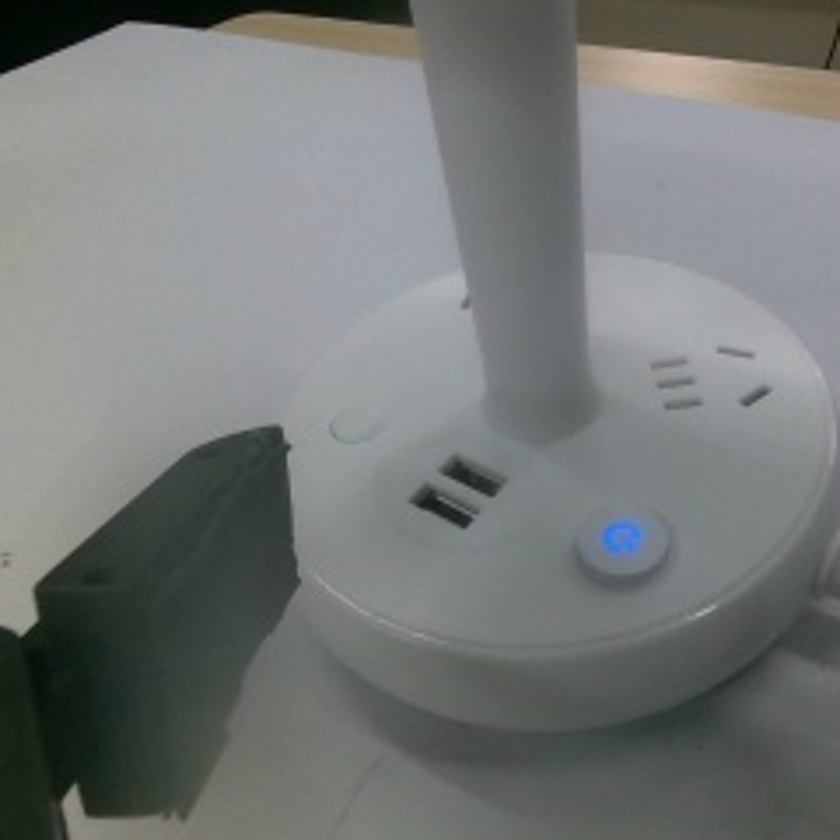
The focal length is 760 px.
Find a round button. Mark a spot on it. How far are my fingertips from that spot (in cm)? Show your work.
Where the fingertips would meet: at (580, 463), depth ~ 11.2 cm
Round button: at (621, 533), depth ~ 12.6 cm
Forward = object depth - fingertip depth = 12.6 - 11.2 = 1.4 cm
Right of the fingertips ~ 0.8 cm
Down from the fingertips ~ 1.2 cm
Distance = sqrt(forward**2 + right**2 + down**2) = sqrt(1.4**2 + 0.8**2 + 1.2**2) = 2.0 cm
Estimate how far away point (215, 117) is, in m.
0.371
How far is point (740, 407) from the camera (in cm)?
14.6
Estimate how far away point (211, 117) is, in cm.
37.2
